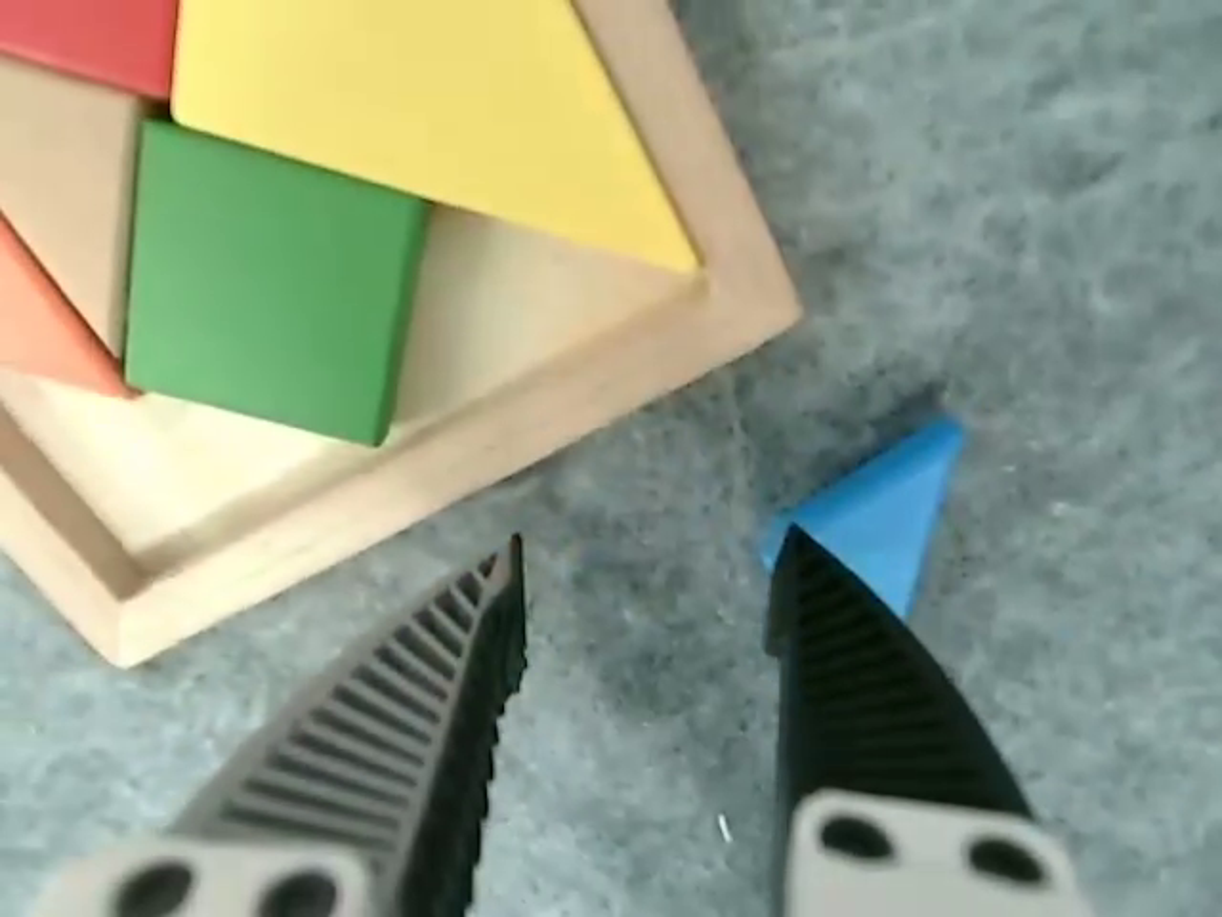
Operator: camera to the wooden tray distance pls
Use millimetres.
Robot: around 140 mm
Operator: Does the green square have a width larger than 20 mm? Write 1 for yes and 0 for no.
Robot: 1
